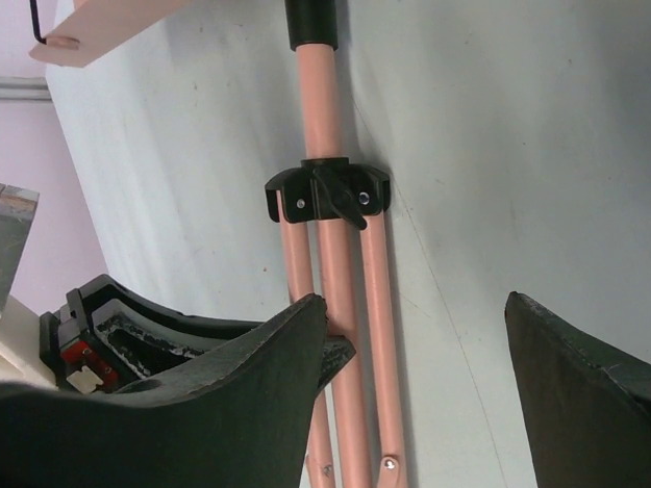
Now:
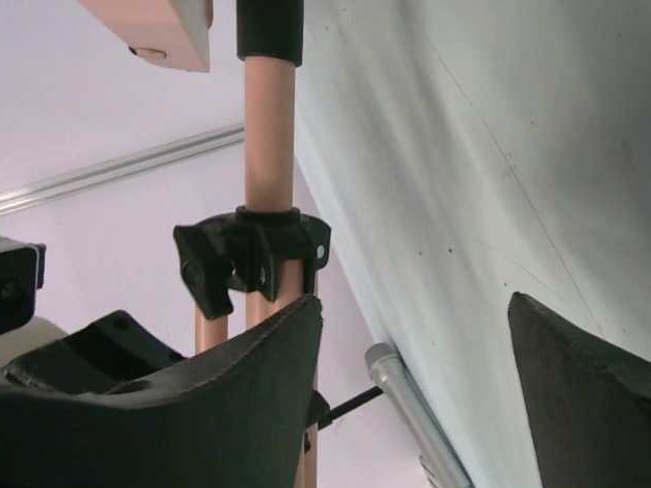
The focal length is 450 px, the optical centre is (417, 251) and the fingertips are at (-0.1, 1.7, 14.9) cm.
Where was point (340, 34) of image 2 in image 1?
[221, 43]
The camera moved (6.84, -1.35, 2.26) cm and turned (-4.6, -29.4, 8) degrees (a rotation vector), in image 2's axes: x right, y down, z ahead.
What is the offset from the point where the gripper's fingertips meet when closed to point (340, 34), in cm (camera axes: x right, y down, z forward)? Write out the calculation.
Match in image 1: (221, 43)
Lens distortion: small
Without the rotation = (221, 43) rotated by (4.6, 29.4, -8) degrees = (433, 32)
Disparity in x = 433 - 340 = 93 px
Pixels from centre = 433 - 417 = 16 px
Depth = (focal length · move right - pixels from centre · move ahead) / disparity = (450 · 6.84 - 16 · 2.26) / 93 = (3078 - 36.16) / 93 = 3041.84 / 93 = 32.7 cm
Right of the camera = (x - centre x) · depth / focal length = (340 - 417) · 32.7 / 450 = -5.6 cm
Down from the camera = (y - centre y) · depth / focal length = (34 - 251) · 32.7 / 450 = -15.8 cm
From the fingertips = (right, down, depth) - fingertips = (-5.6, -15.8, 32.7) - (-0.1, 1.7, 14.9) = (-5.5, -17.5, 17.8) cm
Between the fingers? no
